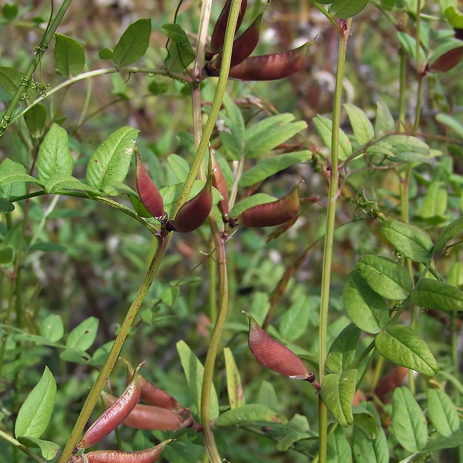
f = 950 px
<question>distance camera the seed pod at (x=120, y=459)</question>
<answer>23.6 centimeters</answer>
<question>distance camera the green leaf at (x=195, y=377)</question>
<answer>28.1 centimeters</answer>
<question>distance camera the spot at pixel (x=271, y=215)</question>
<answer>25.8 centimeters</answer>
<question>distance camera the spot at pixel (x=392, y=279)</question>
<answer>24.9 centimeters</answer>
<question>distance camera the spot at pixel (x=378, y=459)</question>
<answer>26.5 centimeters</answer>
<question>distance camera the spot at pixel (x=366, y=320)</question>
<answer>25.0 centimeters</answer>
